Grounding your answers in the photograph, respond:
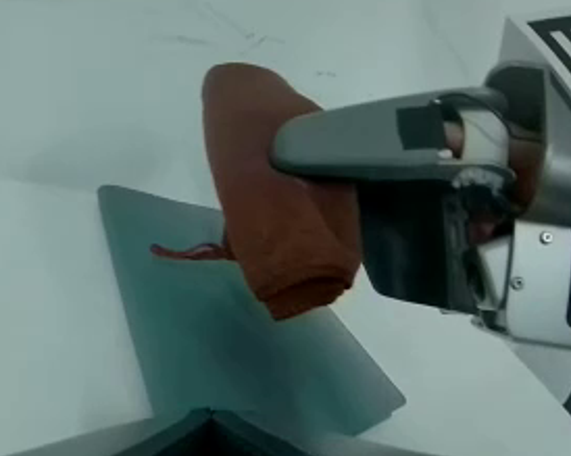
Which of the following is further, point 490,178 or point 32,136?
point 32,136

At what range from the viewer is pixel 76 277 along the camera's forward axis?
0.154m

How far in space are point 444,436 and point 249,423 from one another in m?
0.219

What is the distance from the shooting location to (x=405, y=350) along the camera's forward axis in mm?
295

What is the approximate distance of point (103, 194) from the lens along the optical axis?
23.1cm

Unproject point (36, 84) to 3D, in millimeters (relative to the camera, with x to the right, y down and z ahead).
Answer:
(-176, -114, 179)

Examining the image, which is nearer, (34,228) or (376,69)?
(34,228)

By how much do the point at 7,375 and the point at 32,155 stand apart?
0.607 feet

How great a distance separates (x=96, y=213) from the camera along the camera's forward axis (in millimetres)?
218

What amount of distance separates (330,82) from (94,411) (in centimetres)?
35.5

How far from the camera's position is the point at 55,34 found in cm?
17.2

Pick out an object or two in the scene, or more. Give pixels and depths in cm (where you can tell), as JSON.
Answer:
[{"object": "cloth", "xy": [276, 184], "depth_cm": 15.2}, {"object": "notebook", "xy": [232, 332]}]

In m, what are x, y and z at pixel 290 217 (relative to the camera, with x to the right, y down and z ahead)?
(0.002, -0.005, 0.144)

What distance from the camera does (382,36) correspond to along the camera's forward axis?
34.3 cm

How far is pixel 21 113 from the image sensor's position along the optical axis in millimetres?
180

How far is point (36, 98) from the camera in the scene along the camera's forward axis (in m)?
0.183

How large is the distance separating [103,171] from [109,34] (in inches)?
4.42

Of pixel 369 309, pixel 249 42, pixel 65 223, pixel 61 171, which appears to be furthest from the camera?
pixel 369 309
